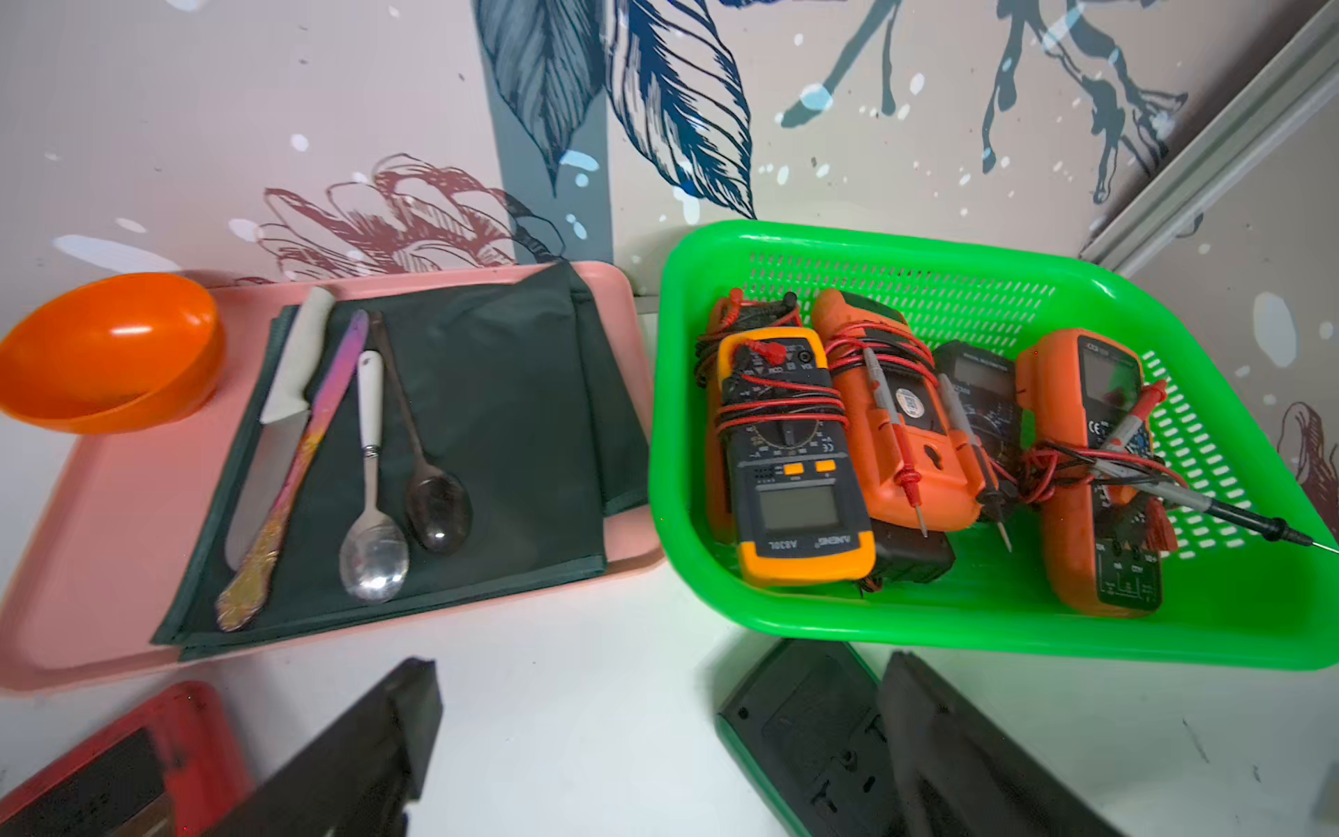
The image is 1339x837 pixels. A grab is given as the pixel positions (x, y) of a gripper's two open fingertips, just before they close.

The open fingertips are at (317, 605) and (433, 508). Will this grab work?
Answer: No

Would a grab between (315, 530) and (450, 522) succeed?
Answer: No

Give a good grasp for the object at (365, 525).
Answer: [[310, 541], [453, 555]]

